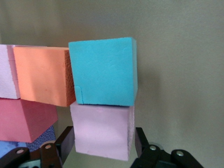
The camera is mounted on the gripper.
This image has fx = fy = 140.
Compute the depth of the pale pink block at (101, 131) in camera coordinates.
(A) 138 mm (B) 252 mm
-> A
What distance separates the surface at (149, 108) from the camera?
(A) 341 mm (B) 183 mm (C) 633 mm
-> B
What's the 3D distance the surface at (140, 25) to the pale pink block at (101, 131)?
(A) 67 mm (B) 242 mm (C) 127 mm (D) 35 mm
-> C
